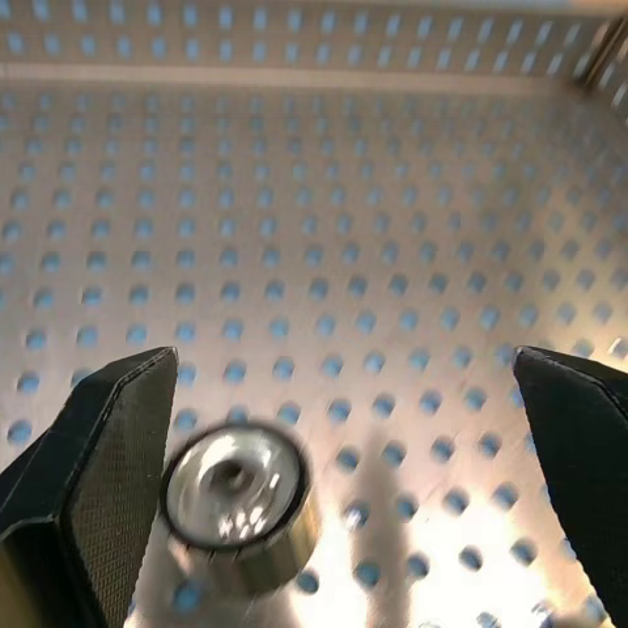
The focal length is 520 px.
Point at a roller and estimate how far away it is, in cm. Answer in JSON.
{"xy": [240, 509], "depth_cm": 10.5}
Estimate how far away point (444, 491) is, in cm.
14.6
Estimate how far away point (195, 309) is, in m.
0.170
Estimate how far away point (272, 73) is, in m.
0.238
